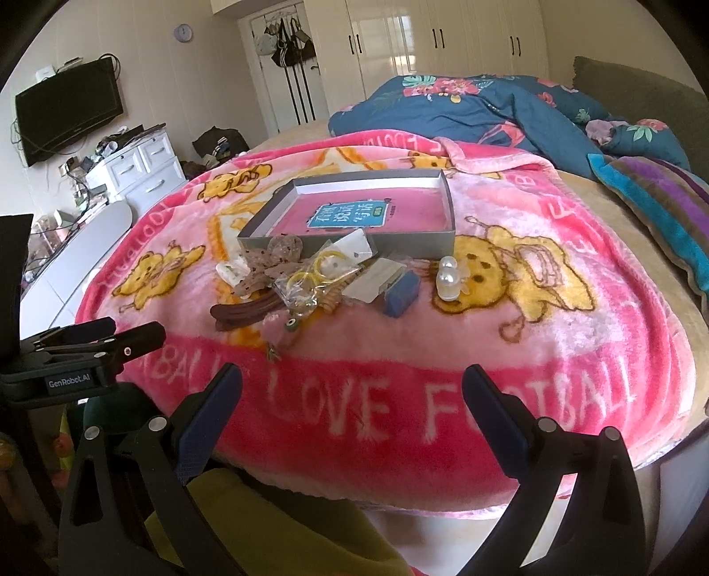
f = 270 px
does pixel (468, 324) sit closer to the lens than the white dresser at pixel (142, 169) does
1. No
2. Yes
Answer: 2
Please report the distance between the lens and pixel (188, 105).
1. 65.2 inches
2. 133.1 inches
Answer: 1
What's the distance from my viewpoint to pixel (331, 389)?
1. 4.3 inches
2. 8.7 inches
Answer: 2
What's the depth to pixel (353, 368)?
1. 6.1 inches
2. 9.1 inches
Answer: 2
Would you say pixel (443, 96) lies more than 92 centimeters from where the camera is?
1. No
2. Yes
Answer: 1
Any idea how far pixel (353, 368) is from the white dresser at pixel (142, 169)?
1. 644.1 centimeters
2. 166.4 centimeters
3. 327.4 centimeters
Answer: 2
